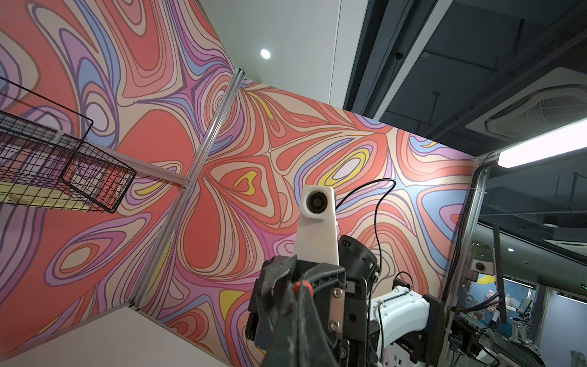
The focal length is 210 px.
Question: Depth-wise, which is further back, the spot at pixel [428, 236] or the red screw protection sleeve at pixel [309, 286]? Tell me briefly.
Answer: Looks like the spot at pixel [428, 236].

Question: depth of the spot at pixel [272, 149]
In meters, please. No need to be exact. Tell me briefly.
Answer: Approximately 0.84m.

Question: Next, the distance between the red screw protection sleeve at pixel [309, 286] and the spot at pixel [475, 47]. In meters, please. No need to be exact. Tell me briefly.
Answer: Roughly 3.20m.

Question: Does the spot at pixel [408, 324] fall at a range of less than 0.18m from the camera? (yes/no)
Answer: no

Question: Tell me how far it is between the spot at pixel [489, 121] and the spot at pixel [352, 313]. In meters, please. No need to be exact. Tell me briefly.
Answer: About 2.95m, straight-line.

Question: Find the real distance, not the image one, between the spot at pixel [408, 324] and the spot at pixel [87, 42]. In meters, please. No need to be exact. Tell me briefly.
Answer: Roughly 0.83m in a straight line.

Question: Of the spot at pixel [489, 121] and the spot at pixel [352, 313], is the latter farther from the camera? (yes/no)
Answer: no

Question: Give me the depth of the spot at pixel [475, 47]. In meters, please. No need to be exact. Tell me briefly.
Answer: The depth is 2.22m.

